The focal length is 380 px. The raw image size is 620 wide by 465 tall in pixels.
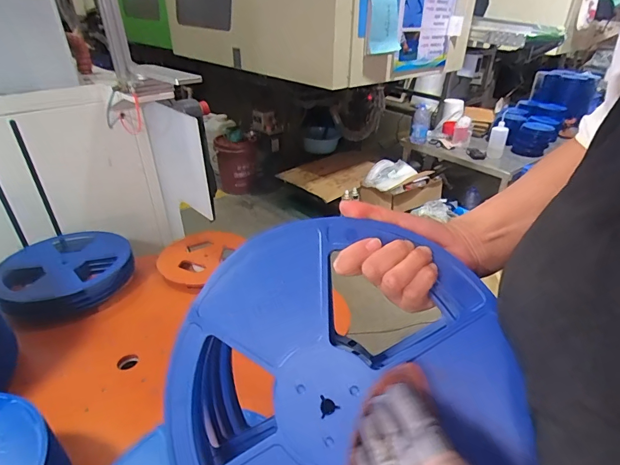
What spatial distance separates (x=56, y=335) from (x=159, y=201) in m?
0.525

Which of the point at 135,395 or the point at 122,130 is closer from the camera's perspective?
the point at 135,395

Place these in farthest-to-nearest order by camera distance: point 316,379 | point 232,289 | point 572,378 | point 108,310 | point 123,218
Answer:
point 123,218, point 108,310, point 232,289, point 316,379, point 572,378

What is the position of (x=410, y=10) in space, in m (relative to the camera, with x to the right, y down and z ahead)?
(0.598, -1.299, 2.250)

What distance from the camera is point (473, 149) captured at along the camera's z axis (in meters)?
2.234

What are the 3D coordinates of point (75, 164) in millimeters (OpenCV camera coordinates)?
(-666, -192, 1136)

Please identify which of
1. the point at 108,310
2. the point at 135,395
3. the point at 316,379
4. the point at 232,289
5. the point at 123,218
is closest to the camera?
the point at 316,379

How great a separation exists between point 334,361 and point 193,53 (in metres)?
2.529

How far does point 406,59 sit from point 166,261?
6.354 ft

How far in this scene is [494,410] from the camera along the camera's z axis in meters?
0.283

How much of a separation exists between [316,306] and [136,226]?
113.7 cm

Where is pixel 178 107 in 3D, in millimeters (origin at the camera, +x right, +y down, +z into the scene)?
(-349, -336, 1060)

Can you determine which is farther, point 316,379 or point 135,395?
point 135,395

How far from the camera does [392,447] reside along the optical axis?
0.271m

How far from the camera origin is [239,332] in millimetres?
356

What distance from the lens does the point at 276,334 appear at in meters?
0.345

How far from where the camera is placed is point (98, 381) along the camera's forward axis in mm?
802

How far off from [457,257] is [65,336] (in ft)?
3.133

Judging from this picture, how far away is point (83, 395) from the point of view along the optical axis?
774 millimetres

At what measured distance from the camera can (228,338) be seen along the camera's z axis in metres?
0.361

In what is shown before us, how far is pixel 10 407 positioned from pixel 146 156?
77.4 cm

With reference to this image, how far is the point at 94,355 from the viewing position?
85.7 cm
